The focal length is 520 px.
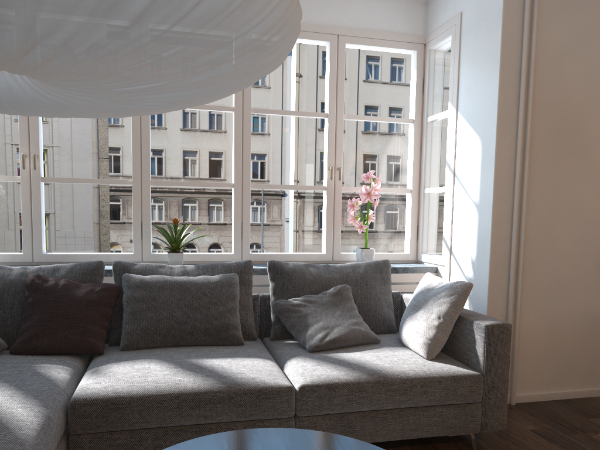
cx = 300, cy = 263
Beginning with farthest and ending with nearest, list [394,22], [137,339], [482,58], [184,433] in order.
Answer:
[394,22], [482,58], [137,339], [184,433]

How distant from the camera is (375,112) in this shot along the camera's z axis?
52.1 metres

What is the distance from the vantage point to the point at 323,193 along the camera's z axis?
34616 millimetres

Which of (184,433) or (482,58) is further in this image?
(482,58)

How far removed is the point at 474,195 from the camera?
3311 millimetres

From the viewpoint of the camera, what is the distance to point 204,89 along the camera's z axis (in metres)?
1.31

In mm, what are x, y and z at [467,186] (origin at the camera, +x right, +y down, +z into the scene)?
(1096, -511, 3395)

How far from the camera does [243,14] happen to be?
984mm

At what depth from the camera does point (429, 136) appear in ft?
54.7

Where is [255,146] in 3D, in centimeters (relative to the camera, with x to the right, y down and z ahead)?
(-481, -1280, 5633)

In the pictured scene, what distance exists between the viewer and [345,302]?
310cm

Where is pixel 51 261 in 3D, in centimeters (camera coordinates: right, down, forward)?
(-165, -2, 344)

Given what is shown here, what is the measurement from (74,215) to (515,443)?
193 ft

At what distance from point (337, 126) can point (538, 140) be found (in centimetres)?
138

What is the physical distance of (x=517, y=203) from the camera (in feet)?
10.3

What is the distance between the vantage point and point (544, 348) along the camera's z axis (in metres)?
3.32

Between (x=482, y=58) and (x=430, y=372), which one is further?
(x=482, y=58)

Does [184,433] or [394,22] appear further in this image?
[394,22]

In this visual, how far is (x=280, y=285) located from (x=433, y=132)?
2812cm

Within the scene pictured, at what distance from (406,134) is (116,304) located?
170ft

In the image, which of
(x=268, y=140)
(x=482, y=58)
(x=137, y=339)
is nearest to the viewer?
(x=137, y=339)

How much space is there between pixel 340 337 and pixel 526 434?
1.14 metres

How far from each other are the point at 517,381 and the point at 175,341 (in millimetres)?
2134
